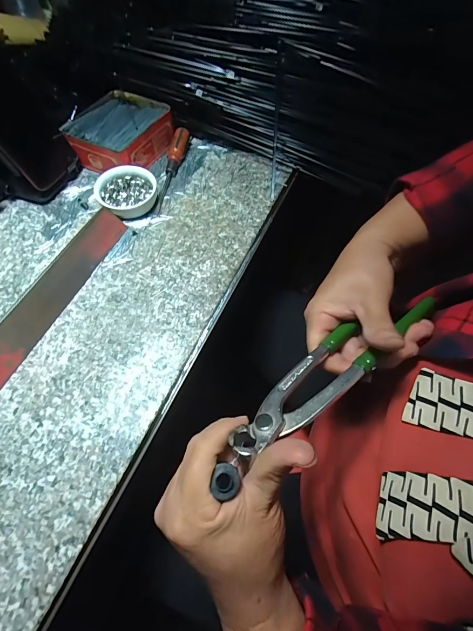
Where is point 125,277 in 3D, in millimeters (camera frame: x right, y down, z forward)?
(-122, -43, 361)

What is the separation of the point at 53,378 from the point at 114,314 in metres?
0.08

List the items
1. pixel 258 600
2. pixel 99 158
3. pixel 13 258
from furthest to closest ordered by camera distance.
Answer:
pixel 99 158 > pixel 13 258 > pixel 258 600

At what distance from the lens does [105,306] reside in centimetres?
34.3

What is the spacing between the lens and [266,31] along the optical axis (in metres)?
0.40

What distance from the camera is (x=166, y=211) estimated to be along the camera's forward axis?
411 mm

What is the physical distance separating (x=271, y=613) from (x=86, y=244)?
0.36 metres

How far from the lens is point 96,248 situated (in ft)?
1.22

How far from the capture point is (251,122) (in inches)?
17.10

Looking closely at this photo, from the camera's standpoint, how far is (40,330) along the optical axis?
325 mm

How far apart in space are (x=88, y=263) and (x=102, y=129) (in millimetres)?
203

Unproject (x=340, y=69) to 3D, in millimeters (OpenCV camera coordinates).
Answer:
(133, -316, 400)

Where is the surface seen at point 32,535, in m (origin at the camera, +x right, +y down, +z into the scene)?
(-0.149, 0.159, 0.248)

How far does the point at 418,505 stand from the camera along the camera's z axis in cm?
19.5

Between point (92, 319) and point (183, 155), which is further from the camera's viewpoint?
point (183, 155)

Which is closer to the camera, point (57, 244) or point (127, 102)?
point (57, 244)

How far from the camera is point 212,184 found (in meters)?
0.44

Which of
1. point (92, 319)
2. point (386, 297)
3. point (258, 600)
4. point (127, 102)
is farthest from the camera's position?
point (127, 102)

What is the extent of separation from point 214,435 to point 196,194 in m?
0.33

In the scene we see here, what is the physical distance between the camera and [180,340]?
12.76 inches

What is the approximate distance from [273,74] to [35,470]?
51.4cm

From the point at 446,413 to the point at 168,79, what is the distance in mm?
488

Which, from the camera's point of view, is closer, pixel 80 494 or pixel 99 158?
pixel 80 494
